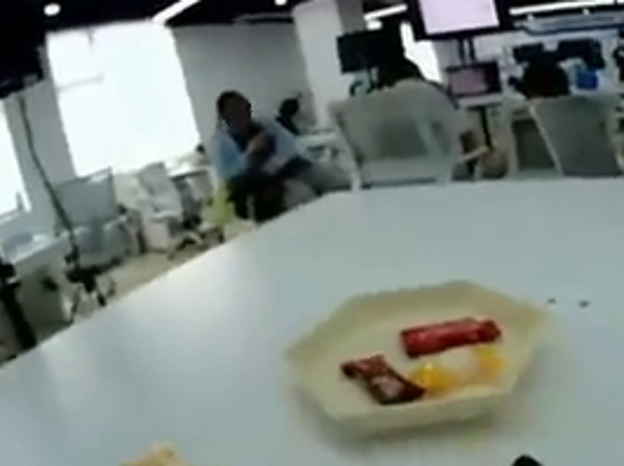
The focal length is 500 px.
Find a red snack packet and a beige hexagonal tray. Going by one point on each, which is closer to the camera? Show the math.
Red snack packet: at (460, 331), depth ≈ 41.3 cm
Beige hexagonal tray: at (367, 329), depth ≈ 47.6 cm
Compare the depths: 41.3 < 47.6
Answer: red snack packet
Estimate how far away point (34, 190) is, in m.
4.125
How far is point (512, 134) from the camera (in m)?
1.693
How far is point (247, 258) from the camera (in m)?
0.853
